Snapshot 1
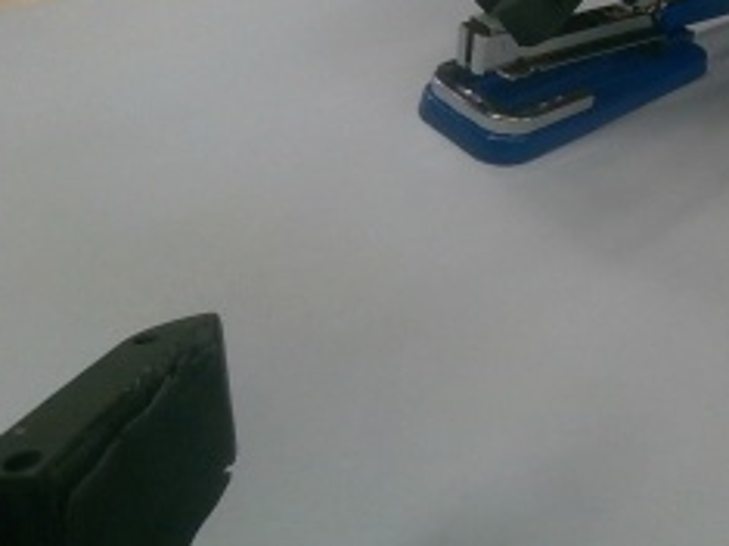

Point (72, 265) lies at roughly nine inches from the camera.
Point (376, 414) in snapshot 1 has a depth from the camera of seven inches.
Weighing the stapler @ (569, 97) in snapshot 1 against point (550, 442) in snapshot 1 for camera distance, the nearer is point (550, 442) in snapshot 1.
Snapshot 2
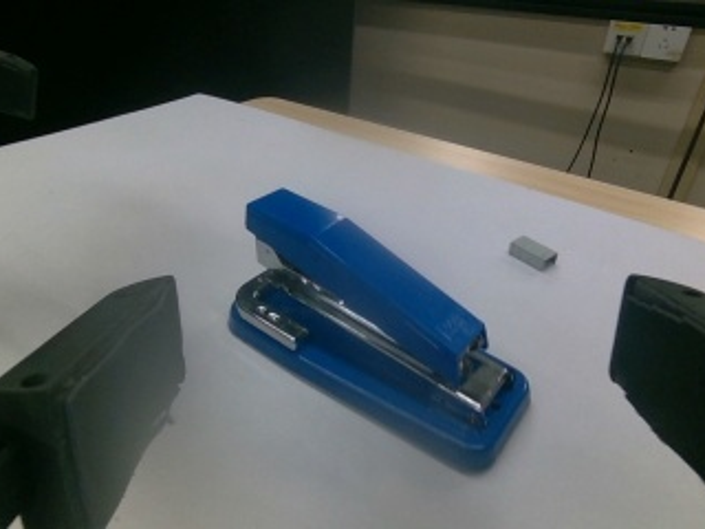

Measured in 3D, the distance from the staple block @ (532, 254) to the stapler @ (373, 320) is five inches.
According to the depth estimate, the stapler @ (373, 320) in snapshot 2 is seven inches from the camera.
